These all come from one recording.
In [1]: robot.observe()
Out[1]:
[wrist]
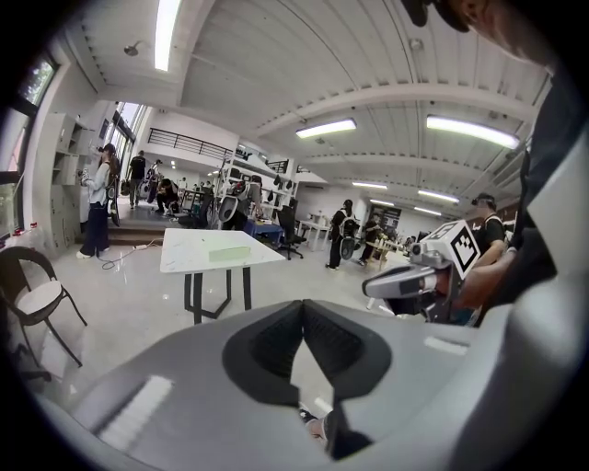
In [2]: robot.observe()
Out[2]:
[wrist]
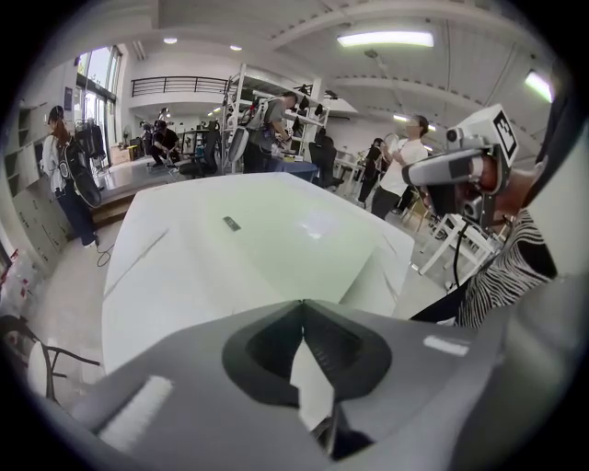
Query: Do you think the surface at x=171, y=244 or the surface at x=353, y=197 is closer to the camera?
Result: surface at x=171, y=244
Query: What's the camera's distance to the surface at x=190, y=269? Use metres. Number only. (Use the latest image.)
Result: 0.17
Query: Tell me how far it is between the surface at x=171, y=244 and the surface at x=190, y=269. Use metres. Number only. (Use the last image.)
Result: 0.08
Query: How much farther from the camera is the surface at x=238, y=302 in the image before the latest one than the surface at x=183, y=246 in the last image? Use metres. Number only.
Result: 1.18
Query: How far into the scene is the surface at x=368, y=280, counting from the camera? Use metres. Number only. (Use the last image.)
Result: 0.22
